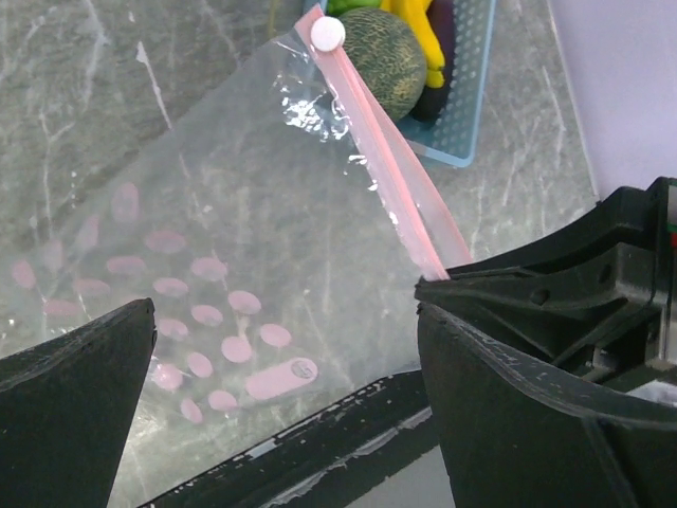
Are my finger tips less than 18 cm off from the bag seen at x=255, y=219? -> no
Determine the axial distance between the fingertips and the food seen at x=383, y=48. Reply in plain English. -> The forward distance from the fingertips along the tool axis to the food seen at x=383, y=48 is 33.2 cm.
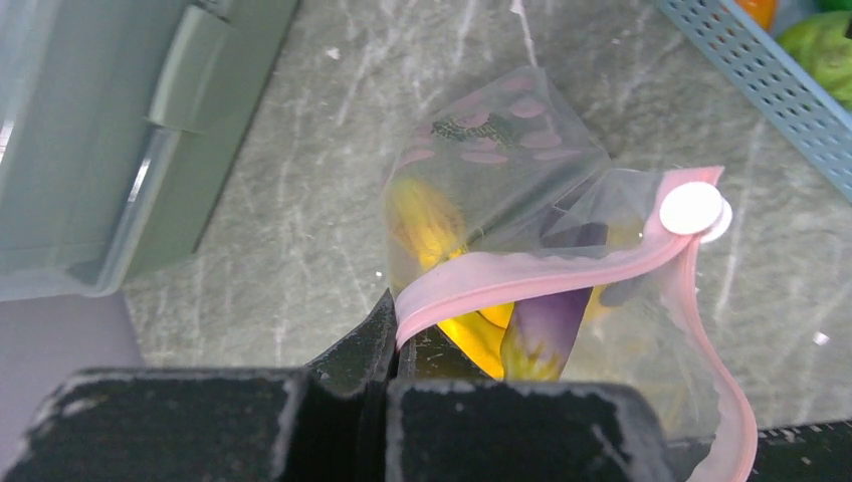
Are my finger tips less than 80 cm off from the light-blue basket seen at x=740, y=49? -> yes
